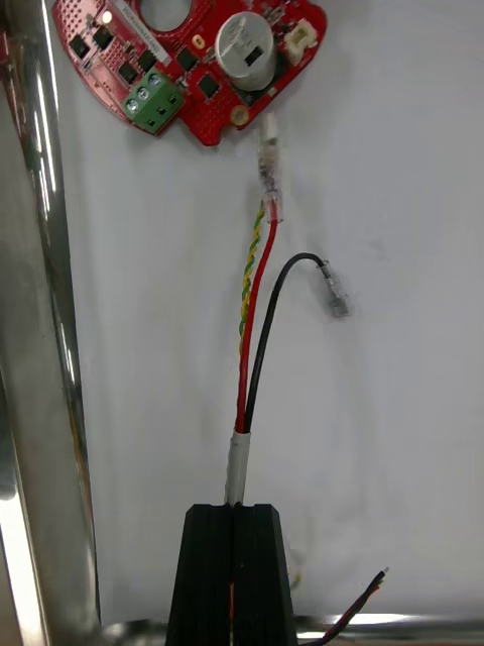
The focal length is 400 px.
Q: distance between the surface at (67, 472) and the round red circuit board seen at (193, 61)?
Approximately 0.153 metres
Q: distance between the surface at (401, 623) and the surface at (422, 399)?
Approximately 0.102 metres
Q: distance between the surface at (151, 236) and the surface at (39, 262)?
Approximately 0.041 metres
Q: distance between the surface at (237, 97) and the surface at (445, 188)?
Approximately 0.077 metres
